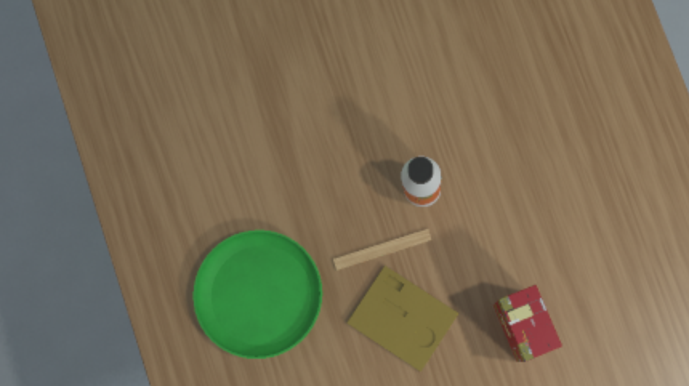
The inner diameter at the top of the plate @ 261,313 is 0.155 m.
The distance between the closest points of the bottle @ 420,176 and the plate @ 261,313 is 0.141 m.
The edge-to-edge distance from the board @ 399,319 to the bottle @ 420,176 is 0.086 m.
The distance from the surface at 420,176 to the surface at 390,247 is 0.130 m.
